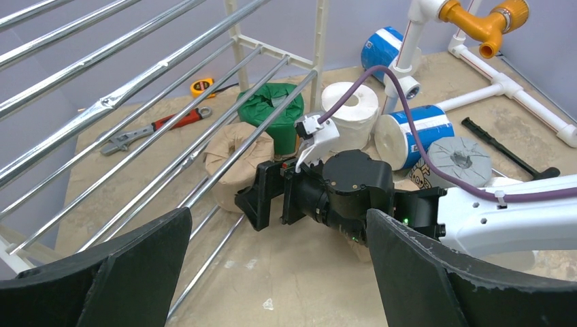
Which object lies further away from the lens, the spot at x=530, y=243 or the spot at x=473, y=67? Tell me briefly. the spot at x=473, y=67
How far apart are the blue roll at x=380, y=48 and the spot at x=398, y=20 in real space, point to point? Tell me briefly. 11.4 cm or so.
Does the spot at x=25, y=64 sit beyond the 37 cm mark from the camera? Return a boolean. True
between the spot at x=398, y=20 and the spot at x=239, y=182 which is further from camera
Tell me briefly. My answer is the spot at x=398, y=20.
